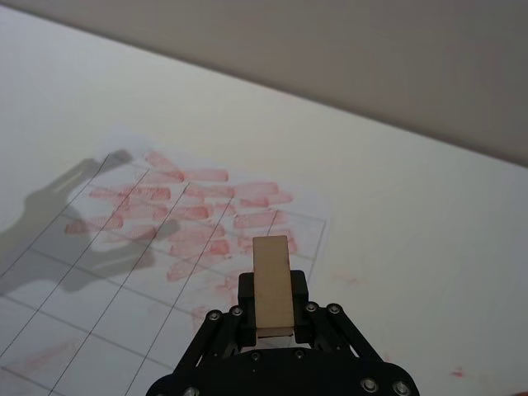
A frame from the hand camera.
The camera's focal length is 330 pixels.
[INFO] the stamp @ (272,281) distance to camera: 15.5 cm.
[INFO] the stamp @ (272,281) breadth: 1.8 cm.
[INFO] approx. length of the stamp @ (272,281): 4.8 cm.
